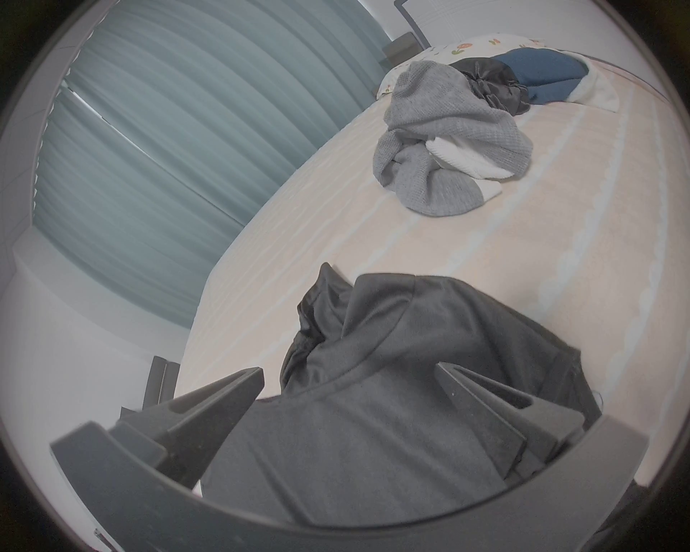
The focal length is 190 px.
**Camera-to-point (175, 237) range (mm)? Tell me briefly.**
Estimated at 1216 mm.

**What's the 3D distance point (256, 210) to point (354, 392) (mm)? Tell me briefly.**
Best guess: 1447 mm.

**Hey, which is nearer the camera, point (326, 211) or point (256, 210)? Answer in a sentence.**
The closer one is point (326, 211).

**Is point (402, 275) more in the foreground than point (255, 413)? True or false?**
True.

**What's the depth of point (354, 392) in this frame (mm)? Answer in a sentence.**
I'd say 145 mm.

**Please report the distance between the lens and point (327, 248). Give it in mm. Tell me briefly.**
Somewhere near 288 mm.

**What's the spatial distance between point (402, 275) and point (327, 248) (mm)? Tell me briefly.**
About 159 mm, straight-line.

